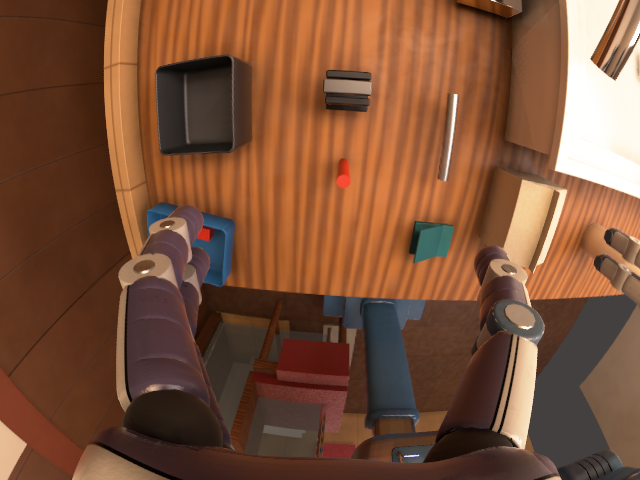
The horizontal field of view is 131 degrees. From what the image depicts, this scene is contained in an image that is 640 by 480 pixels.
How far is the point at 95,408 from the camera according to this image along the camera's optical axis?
659 mm

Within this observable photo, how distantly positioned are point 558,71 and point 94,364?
1.372 metres

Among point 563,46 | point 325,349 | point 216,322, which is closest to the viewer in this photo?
point 563,46

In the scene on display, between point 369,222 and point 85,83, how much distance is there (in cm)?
96.7

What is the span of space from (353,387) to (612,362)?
304.5 cm

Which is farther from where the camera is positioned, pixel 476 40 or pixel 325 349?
pixel 325 349

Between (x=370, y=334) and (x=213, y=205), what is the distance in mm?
826

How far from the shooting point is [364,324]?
1.132 meters

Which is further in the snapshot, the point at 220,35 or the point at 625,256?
the point at 220,35

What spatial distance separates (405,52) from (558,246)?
1.584 feet

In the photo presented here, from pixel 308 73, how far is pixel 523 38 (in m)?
0.336

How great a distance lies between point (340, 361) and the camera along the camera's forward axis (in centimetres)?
118.4

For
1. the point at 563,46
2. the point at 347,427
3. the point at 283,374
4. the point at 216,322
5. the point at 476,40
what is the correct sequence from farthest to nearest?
the point at 347,427 → the point at 216,322 → the point at 283,374 → the point at 476,40 → the point at 563,46

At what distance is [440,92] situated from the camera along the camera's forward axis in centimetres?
34.8

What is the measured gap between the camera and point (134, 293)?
6.0 cm

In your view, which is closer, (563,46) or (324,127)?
(563,46)

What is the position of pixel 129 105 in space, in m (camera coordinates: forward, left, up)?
(0.359, 0.321, 0.227)

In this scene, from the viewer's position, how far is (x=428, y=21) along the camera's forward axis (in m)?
0.299

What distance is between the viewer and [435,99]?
1.162ft

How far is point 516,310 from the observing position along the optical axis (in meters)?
0.073

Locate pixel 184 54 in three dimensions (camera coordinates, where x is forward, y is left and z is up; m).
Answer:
(0.343, 0.216, 0.296)

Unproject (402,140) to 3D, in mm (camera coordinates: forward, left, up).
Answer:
(388, -123, 148)

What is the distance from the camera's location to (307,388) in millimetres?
1129
